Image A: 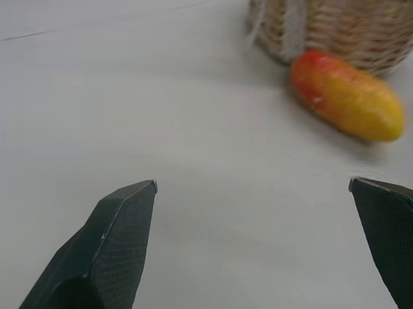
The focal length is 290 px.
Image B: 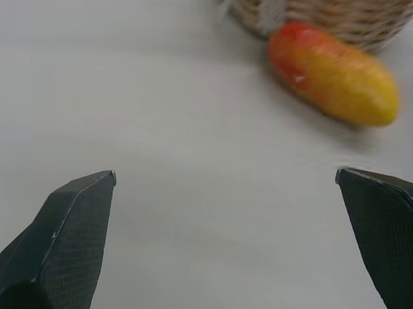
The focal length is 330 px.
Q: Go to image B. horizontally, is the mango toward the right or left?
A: Right.
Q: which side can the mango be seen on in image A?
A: Right.
